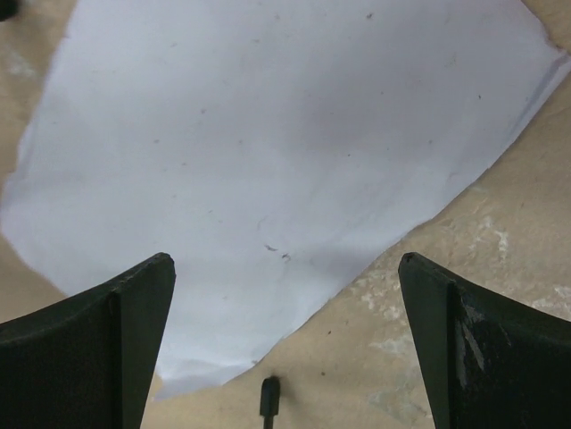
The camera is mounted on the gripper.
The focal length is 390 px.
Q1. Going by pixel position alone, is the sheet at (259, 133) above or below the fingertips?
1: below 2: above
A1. 2

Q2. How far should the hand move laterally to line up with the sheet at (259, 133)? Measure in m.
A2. 0.015 m to the left

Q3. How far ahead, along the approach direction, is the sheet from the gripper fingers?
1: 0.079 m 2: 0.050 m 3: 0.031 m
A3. 1

